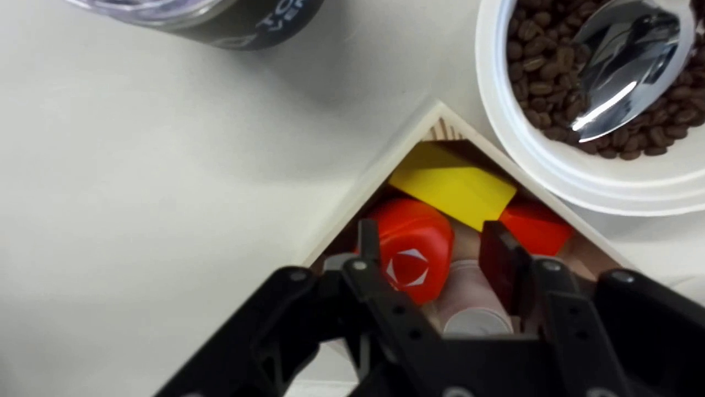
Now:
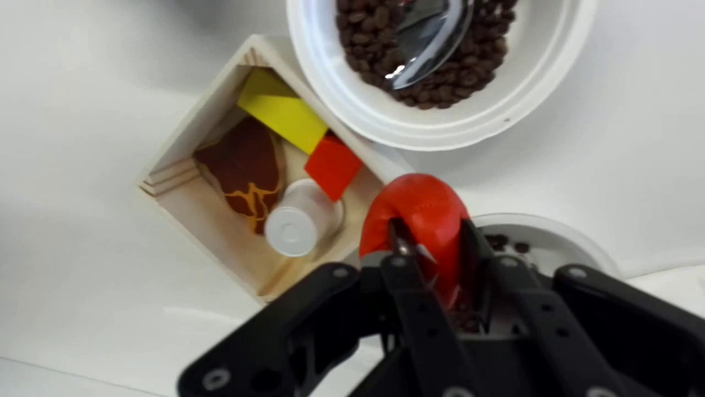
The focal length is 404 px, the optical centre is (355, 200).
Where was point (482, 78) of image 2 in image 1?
[701, 111]
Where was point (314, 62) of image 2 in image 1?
[513, 126]
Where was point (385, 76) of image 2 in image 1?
[572, 127]
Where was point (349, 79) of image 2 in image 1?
[538, 137]
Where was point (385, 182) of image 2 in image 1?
[615, 257]
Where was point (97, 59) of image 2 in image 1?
[193, 160]
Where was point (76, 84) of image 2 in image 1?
[169, 191]
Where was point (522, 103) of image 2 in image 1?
out of view
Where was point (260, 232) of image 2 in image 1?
hidden
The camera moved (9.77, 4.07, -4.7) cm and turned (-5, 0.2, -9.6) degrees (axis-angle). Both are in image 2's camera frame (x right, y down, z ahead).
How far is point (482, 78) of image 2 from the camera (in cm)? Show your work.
In image 1: (701, 111)
Lens distortion: small
With the camera's turn undone = (701, 111) rotated by (5, -0.2, 9.6) degrees = (717, 134)
Disparity in x = 717 − 482 = 235 px
Pixels from centre = 717 − 355 = 362 px
Depth = (focal length × move right − pixels from centre × move ahead) ÷ disparity = (404 × 9.77 − 362 × (-4.7)) ÷ 235 = (3947.08 − (-1701.4)) ÷ 235 = 5648.48 ÷ 235 = 24.0 cm
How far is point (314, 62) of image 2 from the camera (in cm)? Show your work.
In image 1: (513, 126)
Lens distortion: small
With the camera's turn undone = (513, 126) rotated by (5, -0.2, 9.6) degrees = (527, 117)
Disparity in x = 527 − 314 = 213 px
Pixels from centre = 527 − 355 = 172 px
Depth = (focal length × move right − pixels from centre × move ahead) ÷ disparity = (404 × 9.77 − 172 × (-4.7)) ÷ 213 = (3947.08 − (-808.4)) ÷ 213 = 4755.48 ÷ 213 = 22.3 cm
